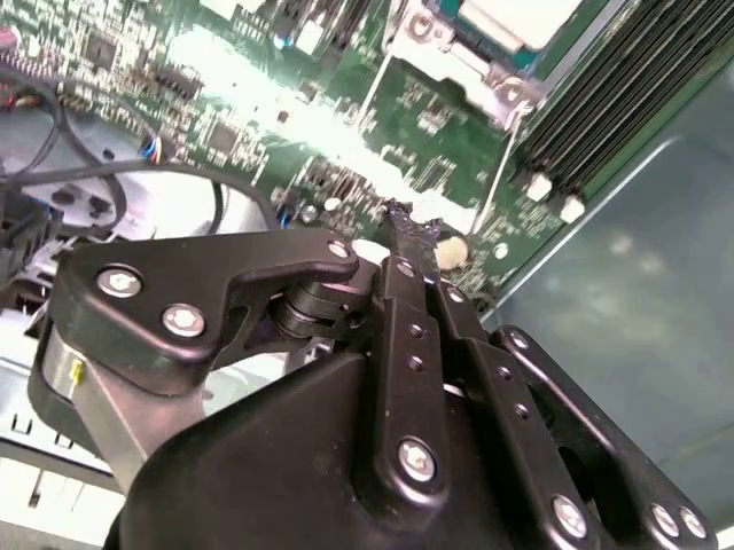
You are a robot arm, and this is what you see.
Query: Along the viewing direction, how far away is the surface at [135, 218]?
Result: Approx. 0.250 metres
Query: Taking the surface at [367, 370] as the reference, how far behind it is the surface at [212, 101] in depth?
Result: Approx. 0.113 metres
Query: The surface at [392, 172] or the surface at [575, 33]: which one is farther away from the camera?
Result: The surface at [392, 172]
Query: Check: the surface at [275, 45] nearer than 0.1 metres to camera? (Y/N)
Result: N
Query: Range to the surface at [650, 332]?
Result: Approx. 0.274 metres
